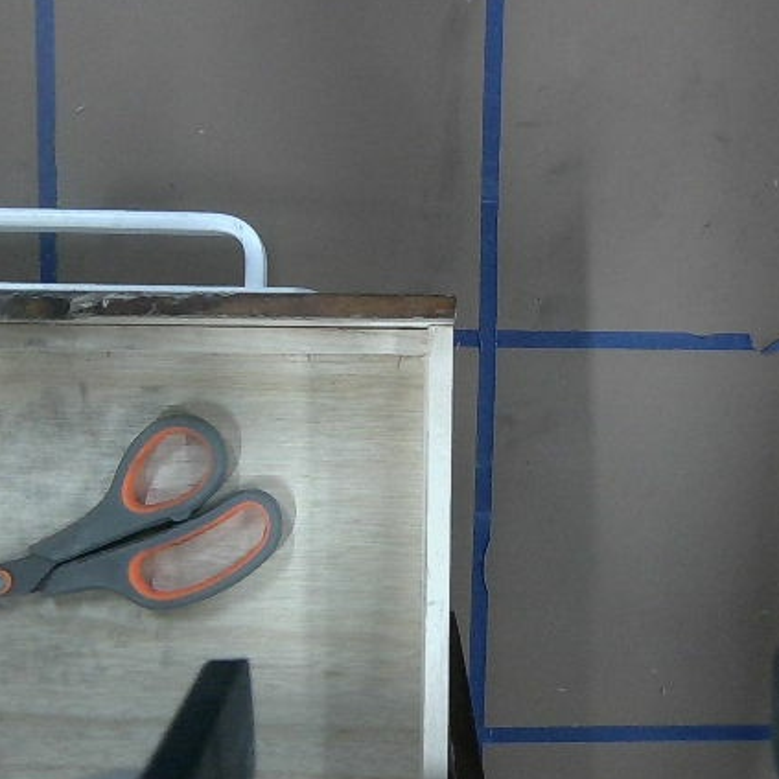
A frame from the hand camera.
left/right shift for the handle located at (236, 536) (centimeters; positive means left) ... +10.4
jaw tip to the scissors located at (153, 542) distance (centimeters) ... 24.6
the handle located at (236, 536) range from camera (centimeters) ... 37.7
